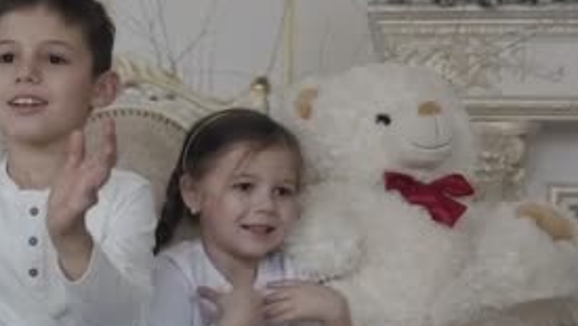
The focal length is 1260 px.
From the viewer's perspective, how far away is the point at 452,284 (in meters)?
1.81

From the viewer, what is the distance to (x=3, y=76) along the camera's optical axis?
1.52 m

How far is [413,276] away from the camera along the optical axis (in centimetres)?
178

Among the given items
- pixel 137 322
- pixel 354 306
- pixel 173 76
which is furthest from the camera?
pixel 173 76

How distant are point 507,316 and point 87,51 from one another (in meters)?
0.61

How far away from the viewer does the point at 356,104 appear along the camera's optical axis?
1919 millimetres

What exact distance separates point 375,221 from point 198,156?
0.90ft

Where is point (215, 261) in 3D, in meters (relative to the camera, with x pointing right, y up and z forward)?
(-0.10, -0.14, 1.77)

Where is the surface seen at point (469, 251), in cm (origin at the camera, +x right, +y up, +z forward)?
(26, -13, 184)

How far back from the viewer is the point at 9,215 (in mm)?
1494

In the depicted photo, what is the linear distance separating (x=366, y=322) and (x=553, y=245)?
0.96 ft

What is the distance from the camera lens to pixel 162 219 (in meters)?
1.88

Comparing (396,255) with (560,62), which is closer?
(396,255)

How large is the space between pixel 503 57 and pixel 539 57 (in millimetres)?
71

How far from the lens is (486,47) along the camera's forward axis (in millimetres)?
2519

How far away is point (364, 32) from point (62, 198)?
5.80 feet

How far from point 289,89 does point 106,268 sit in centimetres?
78

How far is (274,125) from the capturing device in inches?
71.5

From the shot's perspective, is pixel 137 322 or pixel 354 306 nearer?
pixel 137 322

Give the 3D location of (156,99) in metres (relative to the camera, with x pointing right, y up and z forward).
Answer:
(-0.23, 0.11, 2.23)

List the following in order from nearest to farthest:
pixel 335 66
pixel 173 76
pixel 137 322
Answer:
pixel 137 322 → pixel 173 76 → pixel 335 66

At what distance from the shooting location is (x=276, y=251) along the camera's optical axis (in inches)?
71.1

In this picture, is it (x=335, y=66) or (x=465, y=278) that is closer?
(x=465, y=278)
